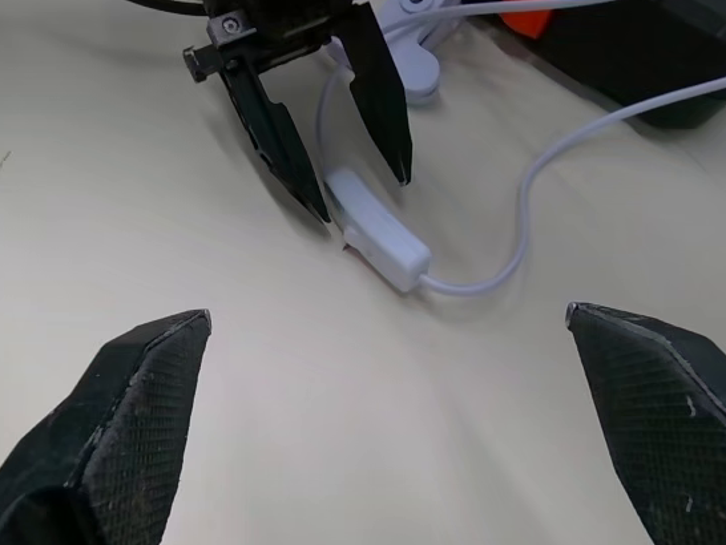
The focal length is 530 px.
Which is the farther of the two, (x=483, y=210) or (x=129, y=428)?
(x=483, y=210)

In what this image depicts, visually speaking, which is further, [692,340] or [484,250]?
[484,250]

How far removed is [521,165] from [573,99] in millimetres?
74

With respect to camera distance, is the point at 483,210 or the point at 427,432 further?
the point at 483,210

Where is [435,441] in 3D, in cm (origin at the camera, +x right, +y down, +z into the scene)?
(2.7, 6.4, 20.0)

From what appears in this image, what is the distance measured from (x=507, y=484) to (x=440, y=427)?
31 mm

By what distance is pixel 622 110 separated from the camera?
0.298 m

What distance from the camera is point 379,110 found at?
227 mm

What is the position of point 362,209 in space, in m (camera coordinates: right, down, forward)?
(0.000, -0.027, 0.229)

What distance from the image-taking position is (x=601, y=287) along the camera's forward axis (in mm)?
253

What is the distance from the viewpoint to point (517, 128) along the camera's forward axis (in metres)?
0.299

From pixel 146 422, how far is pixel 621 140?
0.317 metres

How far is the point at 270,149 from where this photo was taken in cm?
21.7

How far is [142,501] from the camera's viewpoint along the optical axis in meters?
0.068

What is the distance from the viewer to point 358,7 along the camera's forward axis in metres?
0.219

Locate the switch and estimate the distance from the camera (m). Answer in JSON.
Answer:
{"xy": [380, 239], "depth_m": 0.222}

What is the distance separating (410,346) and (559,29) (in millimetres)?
209

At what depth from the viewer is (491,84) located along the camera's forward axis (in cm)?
31.3
